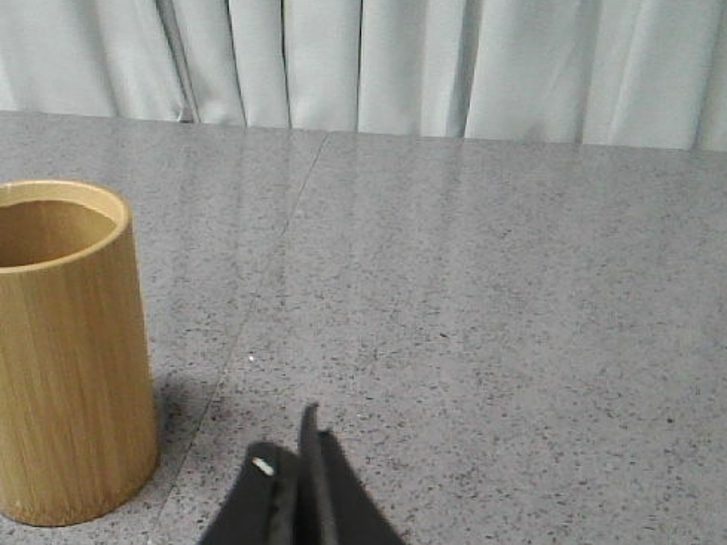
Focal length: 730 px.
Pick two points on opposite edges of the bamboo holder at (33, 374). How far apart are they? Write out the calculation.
True size ~ 15.1 cm
Opposite edges: (7, 183), (106, 511)
Apparent size = sqrt((106 - 7)**2 + (511 - 183)**2) = 343 px
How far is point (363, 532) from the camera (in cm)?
8.4
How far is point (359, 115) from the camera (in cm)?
75.5
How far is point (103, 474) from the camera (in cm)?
31.7
